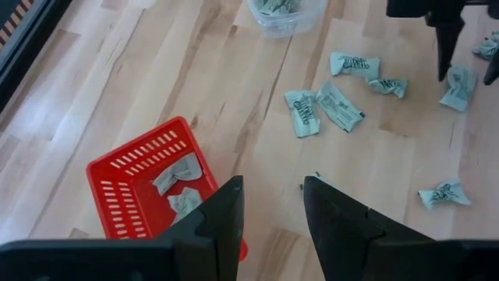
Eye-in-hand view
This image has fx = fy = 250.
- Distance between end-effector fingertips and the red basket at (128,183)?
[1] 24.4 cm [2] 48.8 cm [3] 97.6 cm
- 1
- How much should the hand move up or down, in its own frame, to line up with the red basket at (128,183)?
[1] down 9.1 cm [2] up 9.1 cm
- 1
